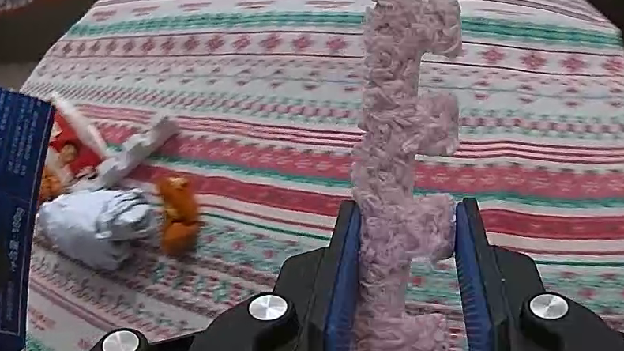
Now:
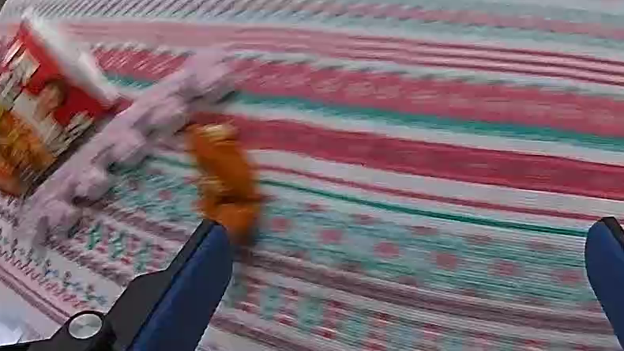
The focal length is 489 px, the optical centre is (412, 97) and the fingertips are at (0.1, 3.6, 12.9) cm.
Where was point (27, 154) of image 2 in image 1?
[48, 190]
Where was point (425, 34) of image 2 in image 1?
[310, 123]
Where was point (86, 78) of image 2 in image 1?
[94, 142]
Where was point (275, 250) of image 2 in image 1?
[205, 254]
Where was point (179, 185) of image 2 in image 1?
[147, 216]
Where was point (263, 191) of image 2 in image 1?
[201, 219]
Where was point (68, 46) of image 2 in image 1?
[80, 119]
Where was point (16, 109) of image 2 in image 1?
[44, 159]
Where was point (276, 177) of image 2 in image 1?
[209, 211]
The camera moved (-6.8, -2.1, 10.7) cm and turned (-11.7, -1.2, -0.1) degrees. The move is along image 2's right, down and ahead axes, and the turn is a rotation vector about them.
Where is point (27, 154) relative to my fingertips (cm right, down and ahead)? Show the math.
Same point in image 1: (48, 190)
Lens distortion: too large to triangulate
Depth ≈ 19.6 cm
Right of the camera ≈ -20.2 cm
Down from the camera ≈ 3.0 cm
From the fingertips = (right, down, depth) - fingertips = (-20.2, 3.0, 19.6) - (0.1, 3.6, 12.9) = (-20.3, -0.6, 6.7) cm
Between the fingers? no
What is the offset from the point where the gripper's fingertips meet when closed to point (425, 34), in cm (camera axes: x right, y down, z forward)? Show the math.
Same point in image 1: (310, 123)
Lens distortion: small
With the camera's turn undone = (310, 123) rotated by (11.7, 1.2, 0.1) degrees = (320, 22)
Disparity in x = 320 - 425 = -105 px
Pixels from centre = 320 - 412 = -92 px
Depth = (focal length * move right - pixels from centre * move ahead) / disparity = (489 * (-6.8) - (-92) * 10.7) / (-105) = (-3325.2 - (-984.4)) / (-105) = -2340.8 / (-105) = 22.3 cm
Right of the camera = (x - centre x) * depth / focal length = (425 - 412) * 22.3 / 489 = 0.6 cm
Down from the camera = (y - centre y) * depth / focal length = (34 - 97) * 22.3 / 489 = -2.9 cm
From the fingertips = (right, down, depth) - fingertips = (0.6, -2.9, 22.3) - (0.1, 3.6, 12.9) = (0.5, -6.5, 9.4) cm
Between the fingers? no
